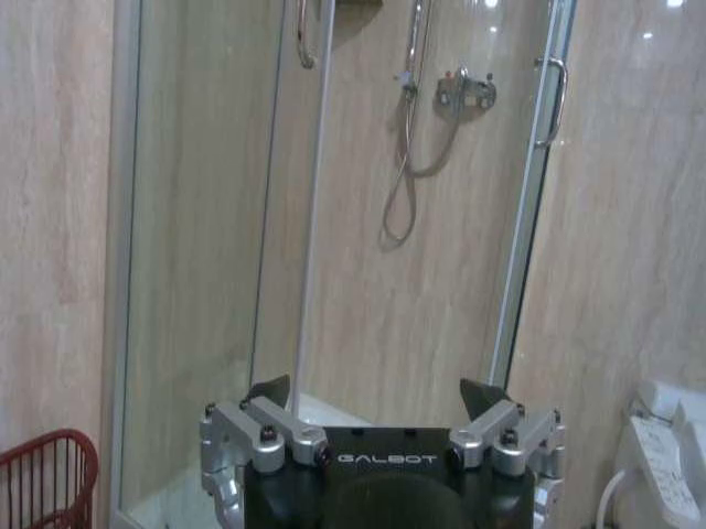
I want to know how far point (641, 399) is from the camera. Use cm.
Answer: I'd estimate 106.8 cm.
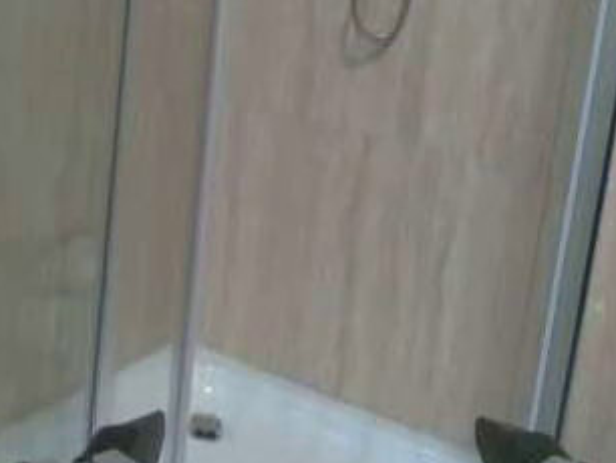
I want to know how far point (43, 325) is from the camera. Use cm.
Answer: I'd estimate 73.4 cm.
